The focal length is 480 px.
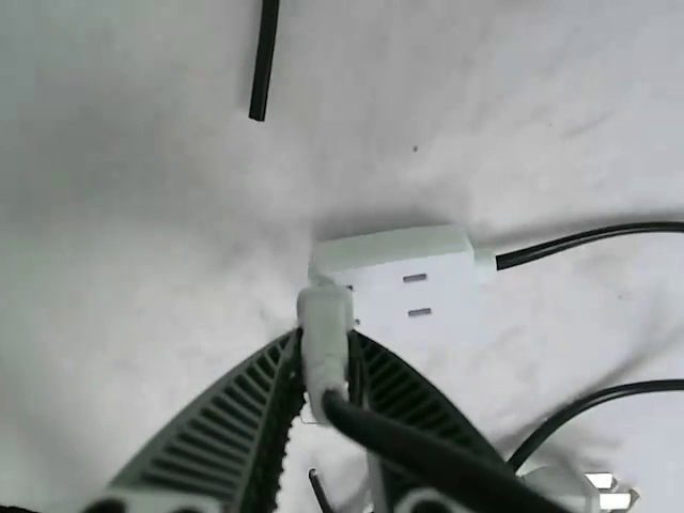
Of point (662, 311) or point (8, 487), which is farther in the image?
point (8, 487)

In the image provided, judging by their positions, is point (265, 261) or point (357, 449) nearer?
point (265, 261)

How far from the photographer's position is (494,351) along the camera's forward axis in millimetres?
191

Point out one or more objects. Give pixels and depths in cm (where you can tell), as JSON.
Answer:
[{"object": "thick black cable", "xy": [428, 454]}, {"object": "white outlet socket", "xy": [397, 251], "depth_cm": 16.4}, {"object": "white plug", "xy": [324, 311], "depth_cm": 12.3}]

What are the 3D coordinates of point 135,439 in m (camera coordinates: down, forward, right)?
(0.082, 0.218, -0.093)

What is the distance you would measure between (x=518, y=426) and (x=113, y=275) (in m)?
0.176

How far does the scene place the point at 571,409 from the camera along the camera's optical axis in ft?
0.648

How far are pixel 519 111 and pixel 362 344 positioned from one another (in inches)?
3.62

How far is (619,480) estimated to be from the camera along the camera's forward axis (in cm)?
21.4

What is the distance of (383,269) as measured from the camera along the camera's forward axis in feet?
0.536

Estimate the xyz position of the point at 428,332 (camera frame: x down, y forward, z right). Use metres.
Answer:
(0.029, 0.185, 0.033)

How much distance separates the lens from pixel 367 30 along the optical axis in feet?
0.481

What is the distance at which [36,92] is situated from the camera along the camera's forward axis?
0.157 meters

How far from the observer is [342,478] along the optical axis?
0.733ft

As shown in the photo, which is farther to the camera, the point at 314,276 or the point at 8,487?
the point at 8,487

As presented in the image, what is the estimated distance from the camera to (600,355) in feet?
0.620

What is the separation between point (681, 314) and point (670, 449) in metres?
0.068
